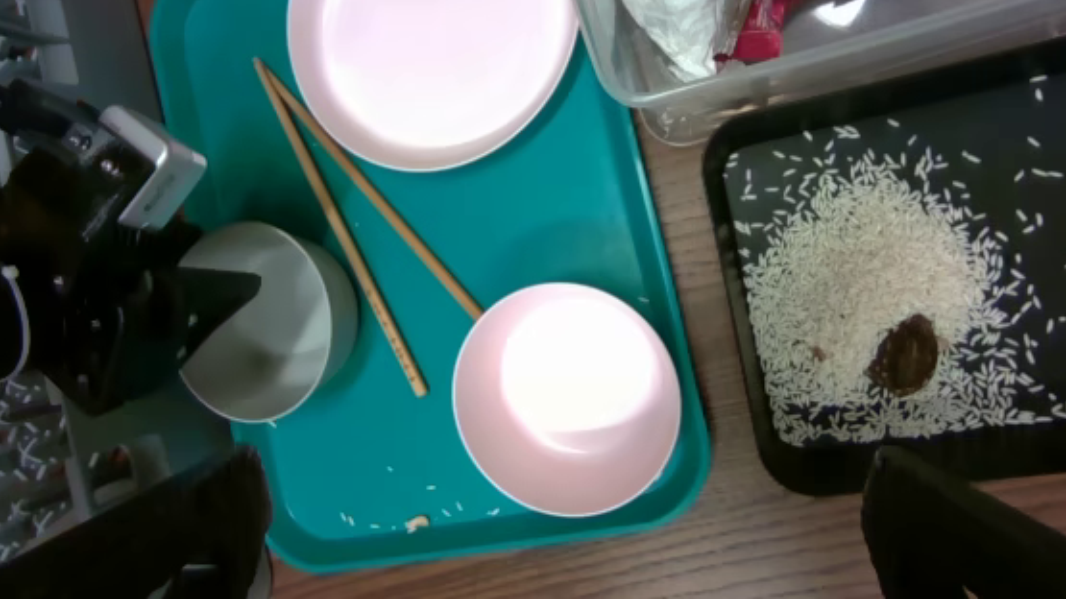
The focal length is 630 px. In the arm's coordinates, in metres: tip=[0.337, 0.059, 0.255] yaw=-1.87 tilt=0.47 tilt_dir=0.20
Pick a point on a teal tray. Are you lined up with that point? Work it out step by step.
Teal tray: at (540, 215)
Spot straight below the gripper: (673, 305)
Error right in the image ≈ -0.079 m
Error up in the image ≈ 0.048 m
Image right, in the arm's axes = (cos(yaw), sin(yaw)) = (cos(-1.87), sin(-1.87)) = (-0.295, -0.956)
Image up, in the arm's axes = (-sin(yaw), cos(yaw)) = (0.956, -0.295)
Move = error right * image right + error up * image up = -0.079 * (-0.295, -0.956) + 0.048 * (0.956, -0.295) = (0.069, 0.061) m
Target = tip + move = (0.337, 0.059) + (0.069, 0.061) = (0.406, 0.120) m
Distance to move = sqrt(0.069^2 + 0.061^2) = 0.092 m
Lined up (within 0.02 m)? 0.092 >= 0.02, so no
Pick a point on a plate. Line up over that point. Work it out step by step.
Plate: at (429, 6)
Spot straight below the gripper: (673, 305)
Error right in the image ≈ -0.148 m
Error up in the image ≈ 0.175 m
Image right, in the arm's axes = (cos(yaw), sin(yaw)) = (cos(-1.87), sin(-1.87)) = (-0.295, -0.956)
Image up, in the arm's axes = (-sin(yaw), cos(yaw)) = (0.956, -0.295)
Move = error right * image right + error up * image up = -0.148 * (-0.295, -0.956) + 0.175 * (0.956, -0.295) = (0.211, 0.090) m
Target = tip + move = (0.337, 0.059) + (0.211, 0.090) = (0.548, 0.149) m
Distance to move = sqrt(0.211^2 + 0.090^2) = 0.229 m
Lined up before moving (within 0.02 m)? 0.229 >= 0.02, so no
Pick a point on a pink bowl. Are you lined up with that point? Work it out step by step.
Pink bowl: at (565, 381)
Spot straight below the gripper: (673, 305)
Error right in the image ≈ -0.060 m
Error up in the image ≈ -0.045 m
Image right, in the arm's axes = (cos(yaw), sin(yaw)) = (cos(-1.87), sin(-1.87)) = (-0.295, -0.956)
Image up, in the arm's axes = (-sin(yaw), cos(yaw)) = (0.956, -0.295)
Move = error right * image right + error up * image up = -0.060 * (-0.295, -0.956) + (-0.045) * (0.956, -0.295) = (-0.025, 0.071) m
Target = tip + move = (0.337, 0.059) + (-0.025, 0.071) = (0.312, 0.130) m
Distance to move = sqrt((-0.025)^2 + 0.071^2) = 0.075 m
Lined up (within 0.02 m)? 0.075 >= 0.02, so no
